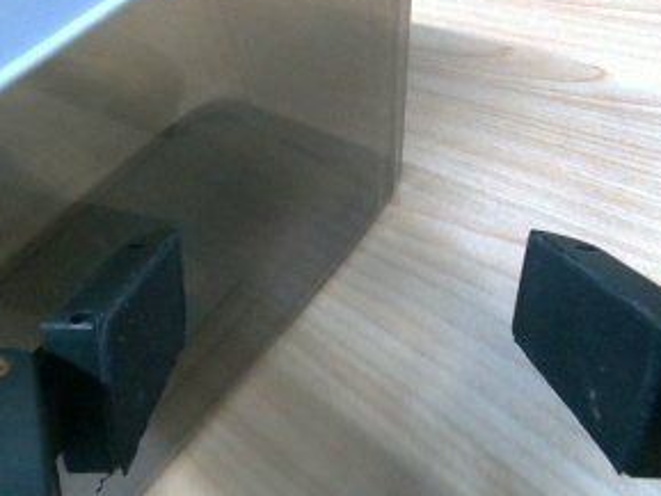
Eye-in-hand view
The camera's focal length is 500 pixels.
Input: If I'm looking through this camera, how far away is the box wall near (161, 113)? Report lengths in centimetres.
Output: 8.0 centimetres
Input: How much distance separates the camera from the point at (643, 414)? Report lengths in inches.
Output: 2.8 inches
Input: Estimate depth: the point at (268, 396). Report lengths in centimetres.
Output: 15.1 centimetres
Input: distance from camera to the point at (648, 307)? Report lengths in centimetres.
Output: 7.2 centimetres
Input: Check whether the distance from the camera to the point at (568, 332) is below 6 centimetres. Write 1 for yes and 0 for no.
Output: 0
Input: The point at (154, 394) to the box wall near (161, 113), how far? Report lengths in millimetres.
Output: 46 millimetres
